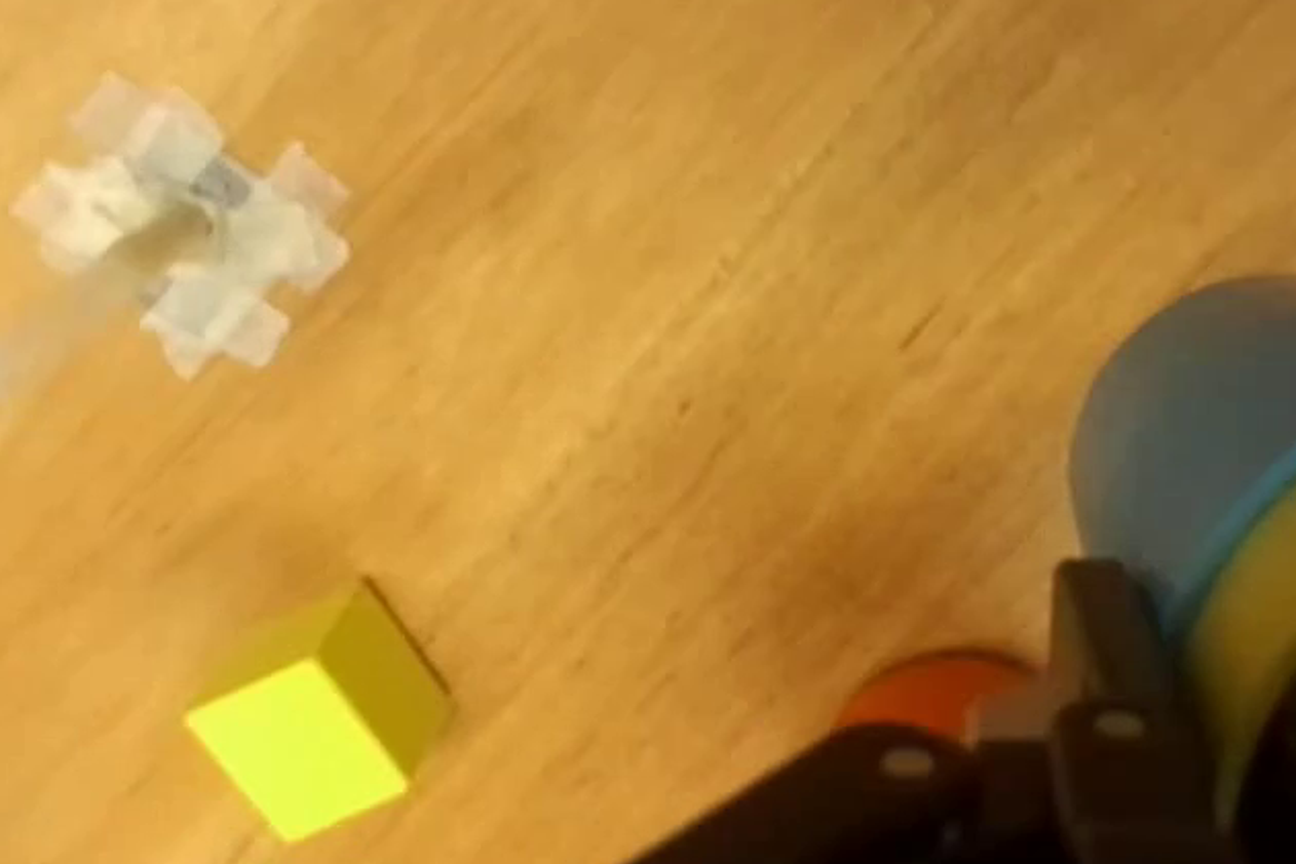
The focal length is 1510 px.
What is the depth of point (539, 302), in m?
0.279
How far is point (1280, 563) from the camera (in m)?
0.143
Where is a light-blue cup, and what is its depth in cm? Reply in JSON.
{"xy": [1278, 360], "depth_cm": 17.2}
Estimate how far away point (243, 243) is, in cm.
26.8
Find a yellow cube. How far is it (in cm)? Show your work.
Position in the image: (319, 719)
Edges: (263, 634), (389, 797)
Apparent size = sqrt((389 - 263)**2 + (797 - 634)**2) = 206 px
Actual size ~ 3.9 cm
Depth = focal length * actual size / apparent size = 1510 * 3.9 / 206 = 28.6 cm
